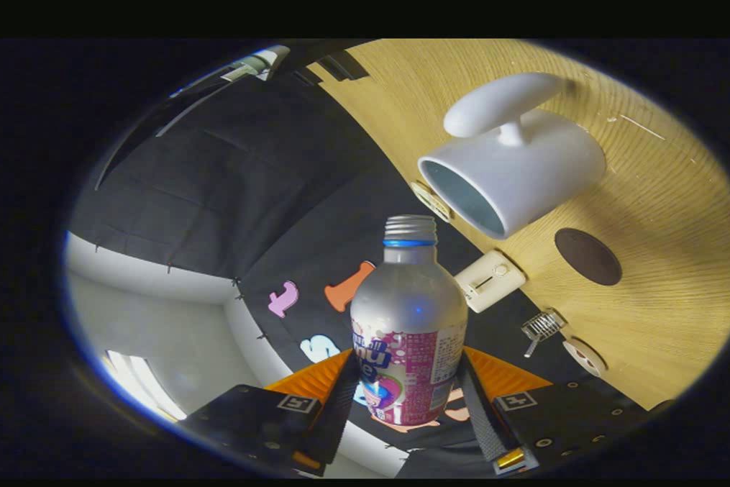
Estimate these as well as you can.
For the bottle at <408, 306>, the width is 56mm.
